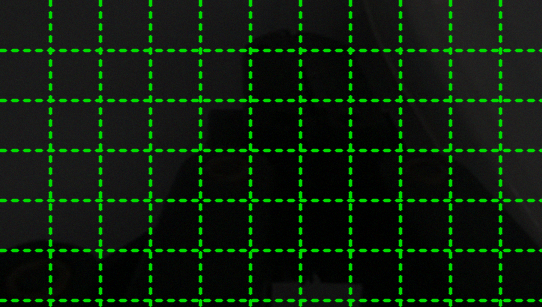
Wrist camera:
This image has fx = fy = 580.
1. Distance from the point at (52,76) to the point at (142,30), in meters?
0.022 m
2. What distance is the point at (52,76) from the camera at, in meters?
0.122 m
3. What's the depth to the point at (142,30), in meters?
0.127 m
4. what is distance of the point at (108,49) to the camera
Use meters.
0.125 m
